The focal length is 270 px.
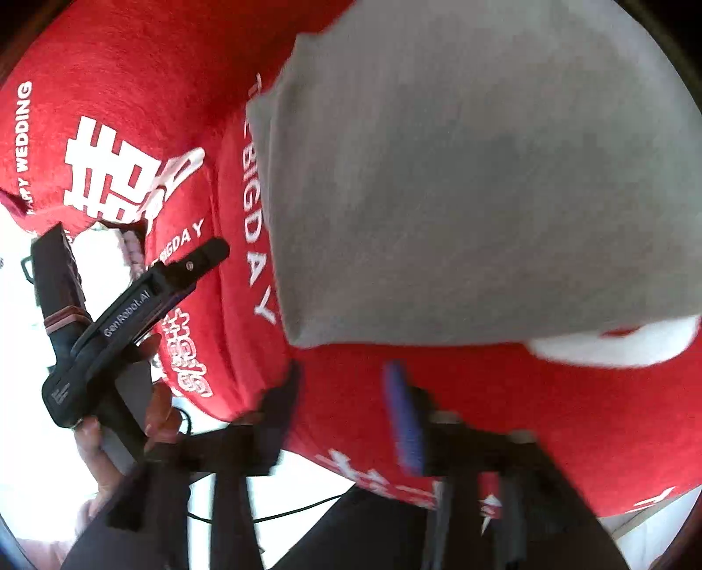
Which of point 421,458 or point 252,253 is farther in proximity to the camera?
point 252,253

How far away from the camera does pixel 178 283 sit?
13.6cm

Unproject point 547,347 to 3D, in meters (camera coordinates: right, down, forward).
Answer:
(0.099, 0.024, 0.105)

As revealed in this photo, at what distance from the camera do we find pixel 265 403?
0.302 feet

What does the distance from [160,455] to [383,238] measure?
0.140 meters

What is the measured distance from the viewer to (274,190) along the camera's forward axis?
179mm

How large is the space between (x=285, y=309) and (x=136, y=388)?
11.7 centimetres

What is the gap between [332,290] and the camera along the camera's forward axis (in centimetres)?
16.6

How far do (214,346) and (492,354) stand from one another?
1.177ft

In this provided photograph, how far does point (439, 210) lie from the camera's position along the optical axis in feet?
0.399

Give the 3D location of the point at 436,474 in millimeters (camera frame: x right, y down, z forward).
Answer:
(27, 53, 66)

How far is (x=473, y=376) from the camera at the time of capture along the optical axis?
0.133 m

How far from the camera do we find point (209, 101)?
230 mm

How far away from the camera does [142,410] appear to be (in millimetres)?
121

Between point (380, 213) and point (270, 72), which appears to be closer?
point (380, 213)

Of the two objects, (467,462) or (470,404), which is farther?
(470,404)

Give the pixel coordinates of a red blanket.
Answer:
(167, 88)

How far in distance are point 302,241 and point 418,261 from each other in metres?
0.078

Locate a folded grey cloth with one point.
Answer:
[461,184]
